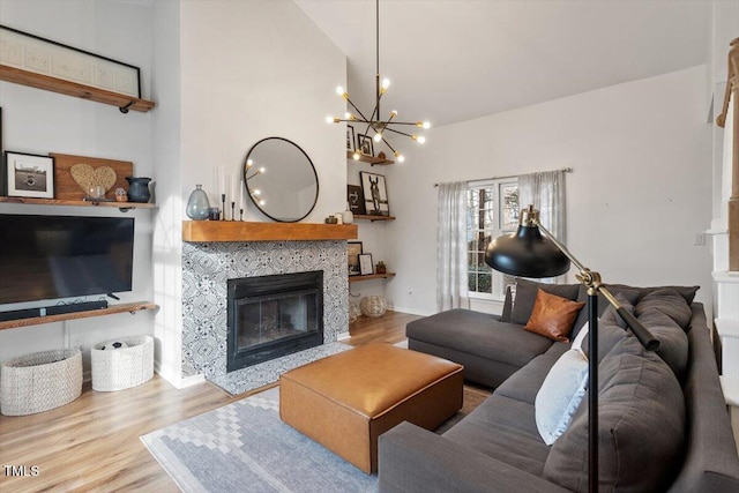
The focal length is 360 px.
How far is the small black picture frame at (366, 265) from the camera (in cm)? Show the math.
Edge pixels: (365, 253), (367, 275)
Actual size ≈ 35.1 cm
Size in pixels = √((367 − 365)² + (275 − 253)²) = 22 px
Depth = focal length × actual size ÷ size in pixels = 360 × 35.1 ÷ 22 = 574.4 cm
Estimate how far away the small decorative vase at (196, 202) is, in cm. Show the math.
Edge pixels: (198, 184), (198, 220)
Actual size ≈ 30.7 cm
Size in pixels = 220 − 184 = 36 px
Depth = focal length × actual size ÷ size in pixels = 360 × 30.7 ÷ 36 = 307.0 cm
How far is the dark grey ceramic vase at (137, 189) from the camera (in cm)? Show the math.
Edge pixels: (139, 176), (139, 203)
Actual size ≈ 23.5 cm
Size in pixels = 203 − 176 = 27 px
Depth = focal length × actual size ÷ size in pixels = 360 × 23.5 ÷ 27 = 313.3 cm
